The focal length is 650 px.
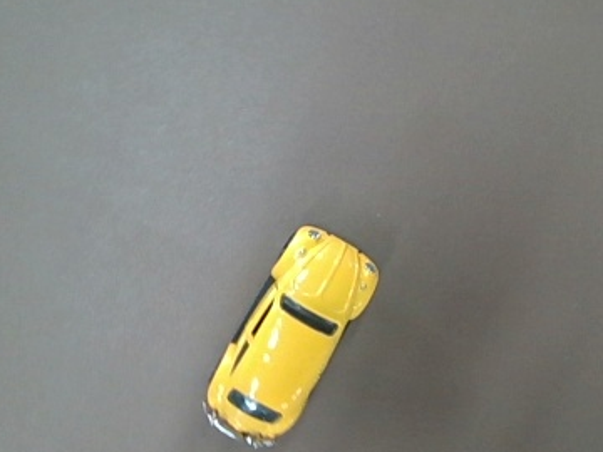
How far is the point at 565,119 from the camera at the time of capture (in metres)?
0.326

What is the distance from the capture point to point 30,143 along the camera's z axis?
31.1cm

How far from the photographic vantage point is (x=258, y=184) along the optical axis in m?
0.318

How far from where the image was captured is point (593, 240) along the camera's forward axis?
1.075ft

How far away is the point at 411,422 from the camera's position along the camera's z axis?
0.325 meters

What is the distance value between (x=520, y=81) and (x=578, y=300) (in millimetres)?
115

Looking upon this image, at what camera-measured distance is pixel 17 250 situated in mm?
312

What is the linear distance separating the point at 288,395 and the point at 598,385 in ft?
0.546

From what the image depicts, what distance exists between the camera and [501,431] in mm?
327

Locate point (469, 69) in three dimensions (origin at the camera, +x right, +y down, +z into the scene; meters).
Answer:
(0.083, -0.076, 0.323)

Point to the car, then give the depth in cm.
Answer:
[290, 333], 29.1 cm

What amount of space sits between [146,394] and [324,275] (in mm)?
107

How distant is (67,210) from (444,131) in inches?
7.30

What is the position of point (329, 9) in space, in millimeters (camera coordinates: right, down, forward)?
(13, -103, 318)

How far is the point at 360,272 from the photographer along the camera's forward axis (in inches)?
12.06
